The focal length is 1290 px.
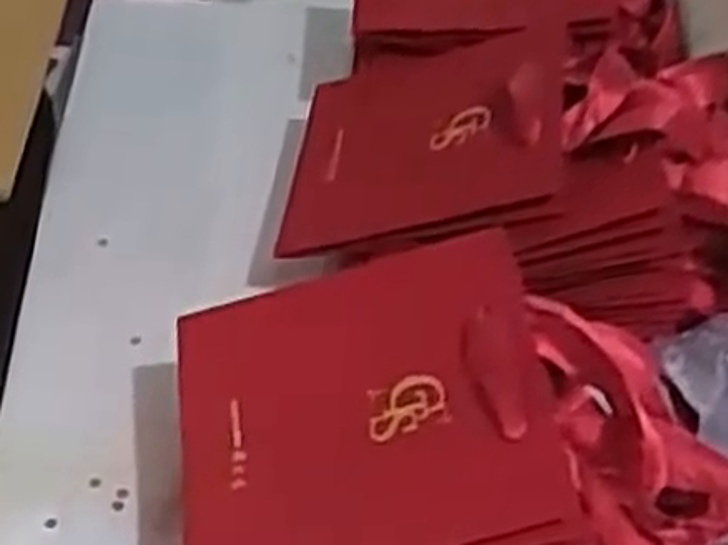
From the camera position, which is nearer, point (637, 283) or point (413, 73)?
point (637, 283)

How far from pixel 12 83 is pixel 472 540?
679 mm

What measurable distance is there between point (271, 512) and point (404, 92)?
28.4 cm

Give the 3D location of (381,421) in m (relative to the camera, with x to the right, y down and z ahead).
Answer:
(0.006, 0.055, 0.480)

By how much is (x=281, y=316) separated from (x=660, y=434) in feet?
0.517

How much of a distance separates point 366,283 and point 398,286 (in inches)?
0.62

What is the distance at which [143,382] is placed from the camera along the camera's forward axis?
1.958 feet

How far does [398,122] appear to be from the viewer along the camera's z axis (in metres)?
0.669

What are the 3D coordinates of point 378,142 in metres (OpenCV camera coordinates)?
(0.007, -0.067, 0.669)

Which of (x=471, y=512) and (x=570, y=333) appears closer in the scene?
(x=471, y=512)

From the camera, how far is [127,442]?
0.565 m

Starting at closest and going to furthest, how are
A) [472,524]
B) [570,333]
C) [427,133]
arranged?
[472,524] < [570,333] < [427,133]

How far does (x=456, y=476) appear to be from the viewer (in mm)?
454

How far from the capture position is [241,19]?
0.855 m

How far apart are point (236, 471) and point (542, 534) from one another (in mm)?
121

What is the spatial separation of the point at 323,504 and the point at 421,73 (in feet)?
0.956

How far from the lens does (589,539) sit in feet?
1.459

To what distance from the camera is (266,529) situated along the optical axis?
46.1cm

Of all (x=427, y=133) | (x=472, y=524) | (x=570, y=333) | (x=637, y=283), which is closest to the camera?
(x=472, y=524)

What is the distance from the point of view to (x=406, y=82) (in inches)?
26.94

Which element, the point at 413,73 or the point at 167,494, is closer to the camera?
the point at 167,494

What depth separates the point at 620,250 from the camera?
1.900ft

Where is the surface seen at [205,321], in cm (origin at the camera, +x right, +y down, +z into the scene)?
(-6.6, 2.0, 53.7)
